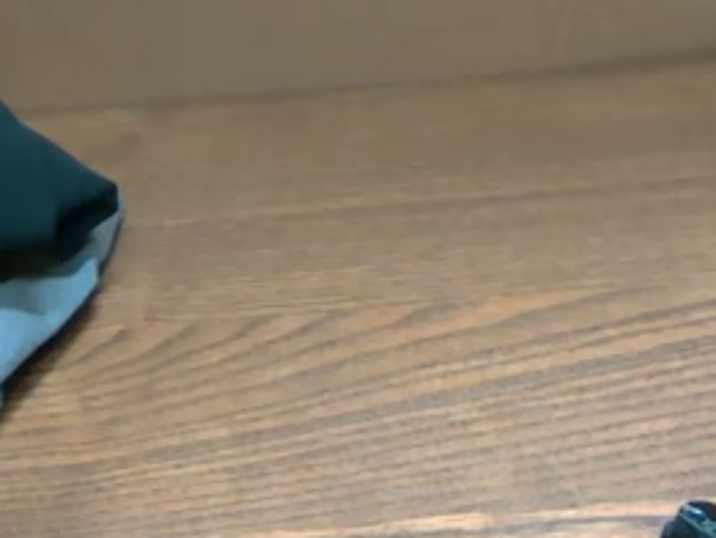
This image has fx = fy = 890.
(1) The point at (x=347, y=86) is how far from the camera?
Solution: around 61.4 centimetres
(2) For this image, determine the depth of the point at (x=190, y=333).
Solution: around 39.0 centimetres
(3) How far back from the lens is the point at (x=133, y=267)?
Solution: around 43.3 centimetres
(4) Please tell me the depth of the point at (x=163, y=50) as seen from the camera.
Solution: around 57.1 centimetres
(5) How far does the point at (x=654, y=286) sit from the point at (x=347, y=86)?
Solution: around 27.3 centimetres
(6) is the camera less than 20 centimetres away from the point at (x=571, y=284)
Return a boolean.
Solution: false
